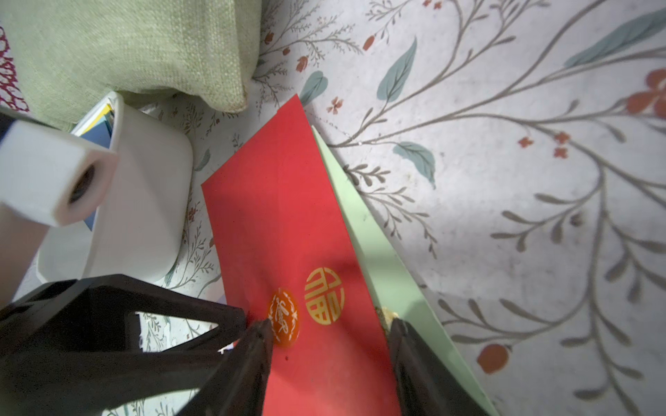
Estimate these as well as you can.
The range from the camera to the spot at column 308, row 289 is 12.6 cm.
From the lens, the spot at column 478, row 321 is about 8.7 cm away.
Taking depth into account, the spot at column 111, row 300 and the spot at column 478, row 321 are 16.2 cm apart.
Looking through the camera, the spot at column 169, row 165 is about 20.4 cm away.
Out of the spot at column 186, row 107 and the spot at column 302, row 183, the one further from the camera is the spot at column 186, row 107.
Going straight from the spot at column 302, row 183 to the spot at column 493, row 368 covers 11.4 cm.
Relative to the camera, the spot at column 111, row 300 is deeper than the spot at column 493, row 368 by 2.9 cm.
